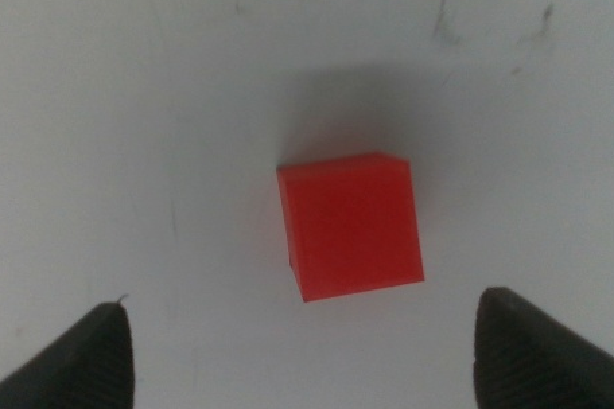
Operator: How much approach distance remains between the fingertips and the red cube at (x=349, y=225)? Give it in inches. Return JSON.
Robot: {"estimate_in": 4.3}
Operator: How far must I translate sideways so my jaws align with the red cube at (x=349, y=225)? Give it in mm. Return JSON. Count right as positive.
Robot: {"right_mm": 19}
